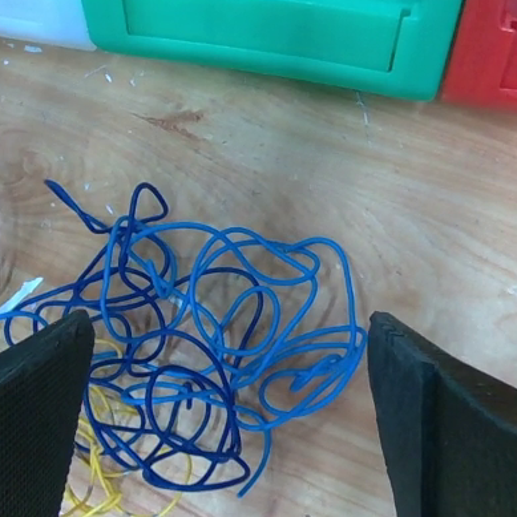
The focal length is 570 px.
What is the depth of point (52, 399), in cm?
11.9
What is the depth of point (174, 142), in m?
0.225
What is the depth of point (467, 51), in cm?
16.5
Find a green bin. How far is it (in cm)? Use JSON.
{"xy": [319, 9], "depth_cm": 17.2}
